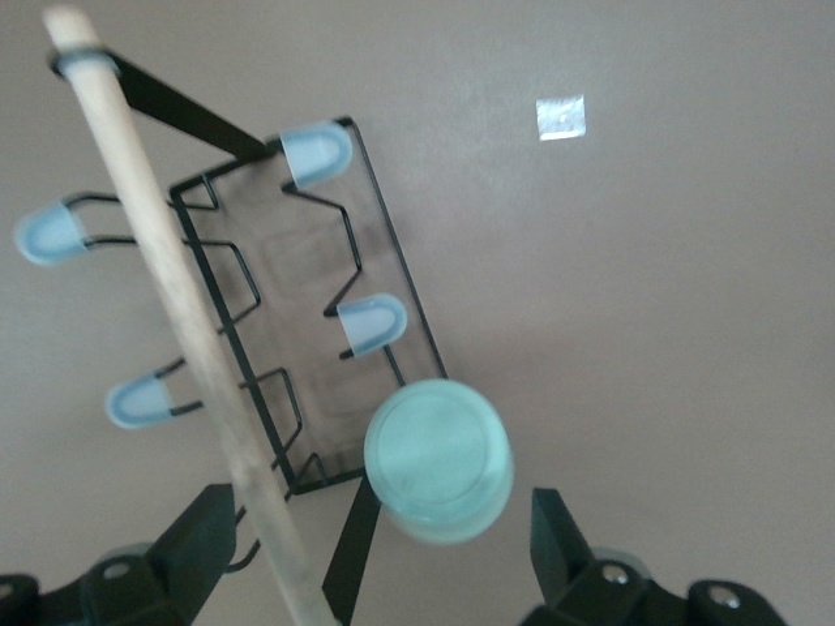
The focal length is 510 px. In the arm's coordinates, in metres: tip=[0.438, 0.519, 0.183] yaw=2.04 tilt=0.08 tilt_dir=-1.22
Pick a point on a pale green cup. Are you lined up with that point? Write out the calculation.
Pale green cup: at (439, 459)
Going straight down, the gripper lands at: (406, 434)
Offset right in the image ≈ 0.015 m
Offset up in the image ≈ -0.011 m
Image right, in the arm's axes = (cos(yaw), sin(yaw)) = (cos(2.04), sin(2.04)) = (-0.452, 0.892)
Image up, in the arm's axes = (-sin(yaw), cos(yaw)) = (-0.892, -0.452)
Move = offset right · image right + offset up · image up = 0.015 · (-0.452, 0.892) + (-0.011) · (-0.892, -0.452) = (0.003, 0.018) m
Goal = tip + move = (0.438, 0.519) + (0.003, 0.018) = (0.441, 0.537) m
Distance to move = √(0.003² + 0.018²) = 0.018 m
Lined up (within 0.02 m)? 0.018 < 0.02, so yes
